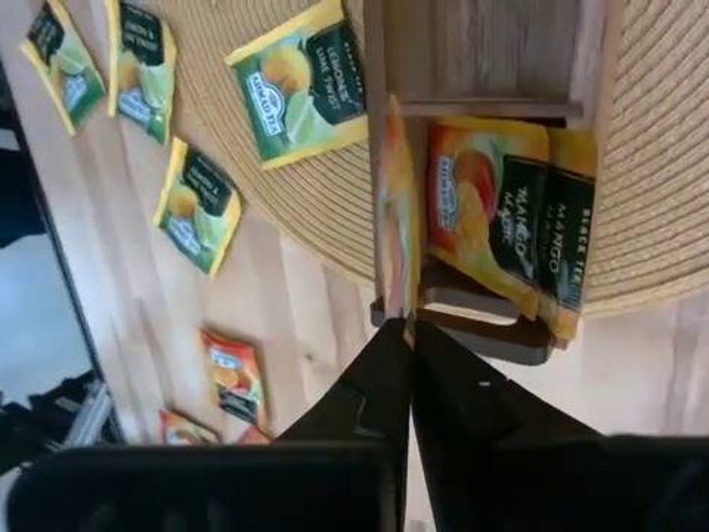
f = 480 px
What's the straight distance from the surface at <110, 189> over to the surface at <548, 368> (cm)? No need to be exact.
~34 centimeters

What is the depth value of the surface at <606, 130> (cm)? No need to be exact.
~18 centimeters

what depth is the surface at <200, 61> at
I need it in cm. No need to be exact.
~28 centimeters

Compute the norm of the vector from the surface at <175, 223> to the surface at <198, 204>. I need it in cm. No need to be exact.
~3 centimeters

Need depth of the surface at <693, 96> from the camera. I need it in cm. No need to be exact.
~16 centimeters

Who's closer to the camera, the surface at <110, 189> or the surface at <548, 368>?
the surface at <548, 368>

